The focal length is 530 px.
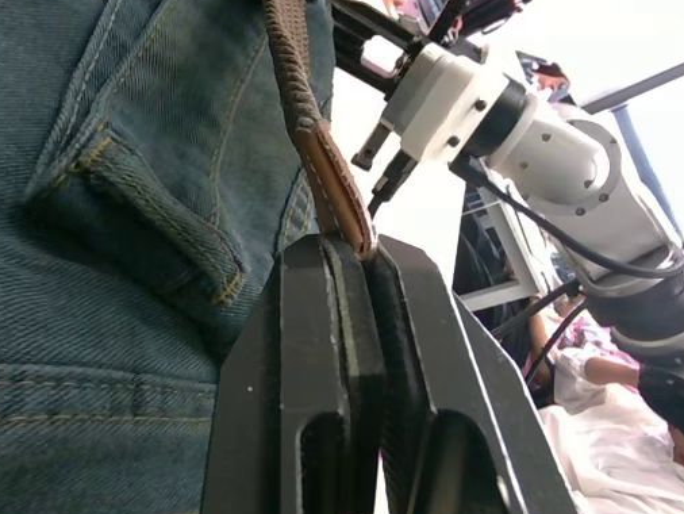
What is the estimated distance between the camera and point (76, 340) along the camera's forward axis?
0.098 meters

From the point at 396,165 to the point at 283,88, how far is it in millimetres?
168

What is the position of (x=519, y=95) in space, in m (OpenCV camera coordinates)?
(0.089, -0.081, 0.273)

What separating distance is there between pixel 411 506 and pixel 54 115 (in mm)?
99

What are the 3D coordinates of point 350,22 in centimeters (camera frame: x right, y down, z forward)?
(0.4, -11.6, 26.4)

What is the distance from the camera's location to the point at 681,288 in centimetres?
31.9

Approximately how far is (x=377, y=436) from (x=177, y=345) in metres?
0.072

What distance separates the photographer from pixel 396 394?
0.063 m

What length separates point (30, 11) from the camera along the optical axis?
0.360 ft

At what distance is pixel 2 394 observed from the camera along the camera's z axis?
0.264ft

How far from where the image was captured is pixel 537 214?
0.311m

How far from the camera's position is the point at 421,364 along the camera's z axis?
0.061 metres

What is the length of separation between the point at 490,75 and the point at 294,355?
0.760 feet

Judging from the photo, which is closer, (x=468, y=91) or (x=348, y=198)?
(x=348, y=198)

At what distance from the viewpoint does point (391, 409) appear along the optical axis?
0.064 meters

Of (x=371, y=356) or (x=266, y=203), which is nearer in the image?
(x=371, y=356)

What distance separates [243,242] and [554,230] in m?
0.218

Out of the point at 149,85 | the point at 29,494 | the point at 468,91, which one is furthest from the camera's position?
the point at 468,91

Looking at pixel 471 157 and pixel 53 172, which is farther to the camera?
pixel 471 157

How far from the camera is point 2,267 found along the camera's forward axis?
0.091 metres

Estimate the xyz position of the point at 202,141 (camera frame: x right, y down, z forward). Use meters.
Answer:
(-0.041, -0.034, 0.153)

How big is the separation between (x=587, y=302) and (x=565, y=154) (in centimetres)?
11.2

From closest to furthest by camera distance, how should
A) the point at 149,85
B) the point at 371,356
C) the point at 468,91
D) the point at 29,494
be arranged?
1. the point at 371,356
2. the point at 29,494
3. the point at 149,85
4. the point at 468,91
